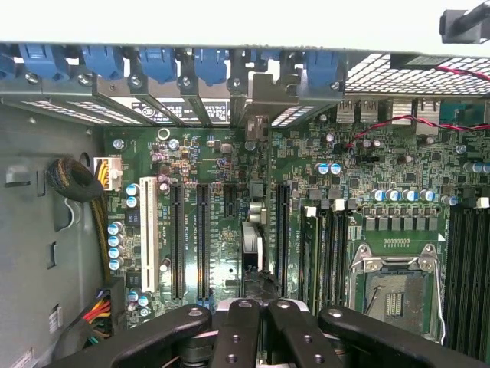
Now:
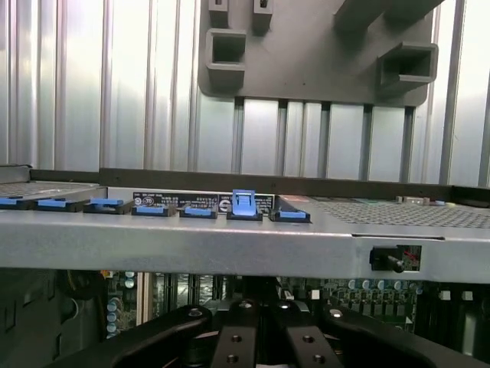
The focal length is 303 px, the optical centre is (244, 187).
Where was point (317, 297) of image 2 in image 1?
[342, 207]
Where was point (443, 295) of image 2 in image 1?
[481, 202]
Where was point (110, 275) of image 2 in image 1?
[109, 187]
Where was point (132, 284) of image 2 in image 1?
[134, 202]
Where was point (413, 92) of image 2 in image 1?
out of view
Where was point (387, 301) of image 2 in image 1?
[417, 216]
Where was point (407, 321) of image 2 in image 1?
[440, 238]
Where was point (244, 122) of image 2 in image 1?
hidden
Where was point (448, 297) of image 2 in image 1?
[486, 204]
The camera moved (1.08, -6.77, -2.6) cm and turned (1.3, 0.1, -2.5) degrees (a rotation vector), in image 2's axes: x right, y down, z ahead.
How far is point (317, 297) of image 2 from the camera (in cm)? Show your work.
Match in image 1: (342, 207)
Lens distortion: small
With the camera's turn undone = (342, 207) rotated by (-1.3, -0.1, 2.5) degrees = (340, 218)
Parallax in y = 218 - 297 = -79 px
Pixels from centre = 218 - 187 = 31 px
Depth = (focal length * move down - pixels from centre * move ahead) / parallax = (303 * (-6.77) - 31 * (-2.6)) / (-79) = (-2051.31 - (-80.6)) / (-79) = -1970.71 / (-79) = 24.9 cm
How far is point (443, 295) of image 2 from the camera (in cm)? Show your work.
Match in image 1: (481, 202)
Lens distortion: small
With the camera's turn undone = (481, 202) rotated by (-1.3, -0.1, 2.5) degrees = (480, 219)
Parallax in y = 219 - 295 = -76 px
Pixels from centre = 219 - 187 = 32 px
Depth = (focal length * move down - pixels from centre * move ahead) / parallax = (303 * (-6.77) - 32 * (-2.6)) / (-76) = (-2051.31 - (-83.2)) / (-76) = -1968.11 / (-76) = 25.9 cm
